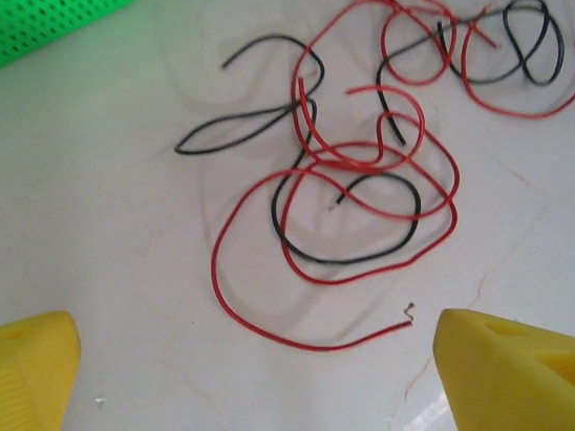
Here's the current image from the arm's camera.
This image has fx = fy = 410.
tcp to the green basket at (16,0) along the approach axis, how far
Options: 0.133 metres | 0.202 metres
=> 0.202 metres
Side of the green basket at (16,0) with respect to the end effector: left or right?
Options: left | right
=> left
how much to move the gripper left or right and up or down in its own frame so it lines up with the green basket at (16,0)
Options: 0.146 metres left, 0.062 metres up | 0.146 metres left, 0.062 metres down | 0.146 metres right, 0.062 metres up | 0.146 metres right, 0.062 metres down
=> 0.146 metres left, 0.062 metres up
